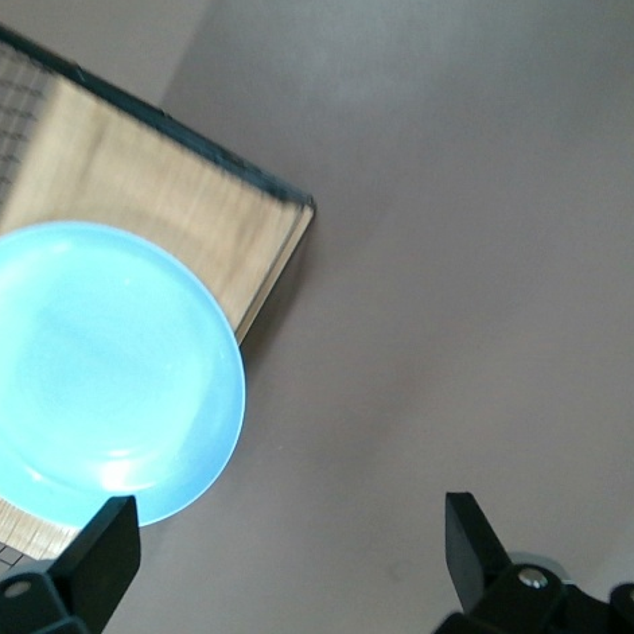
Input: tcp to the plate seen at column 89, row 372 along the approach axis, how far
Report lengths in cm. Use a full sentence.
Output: The gripper's remaining advance to be level with the plate seen at column 89, row 372 is 15.2 centimetres.
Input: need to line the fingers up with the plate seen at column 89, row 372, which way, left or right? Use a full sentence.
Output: Aligning the TCP with the plate seen at column 89, row 372 requires a shift to the left.
